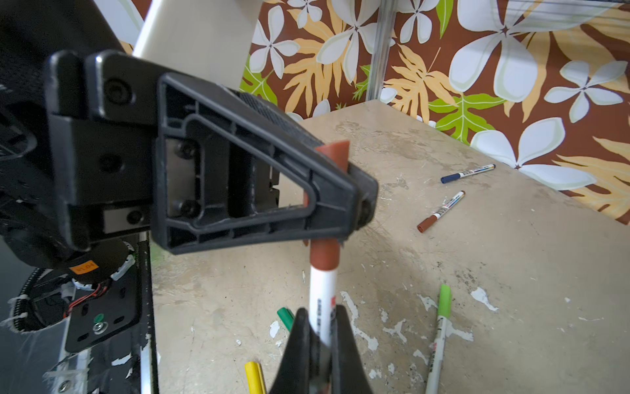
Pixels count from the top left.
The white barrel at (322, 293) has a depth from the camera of 78 millimetres.
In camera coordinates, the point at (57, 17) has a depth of 105 millimetres.
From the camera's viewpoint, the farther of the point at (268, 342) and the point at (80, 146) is the point at (268, 342).
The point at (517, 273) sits 318 millimetres from the camera.
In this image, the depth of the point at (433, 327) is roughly 270 millimetres.
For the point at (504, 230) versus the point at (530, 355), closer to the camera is the point at (530, 355).
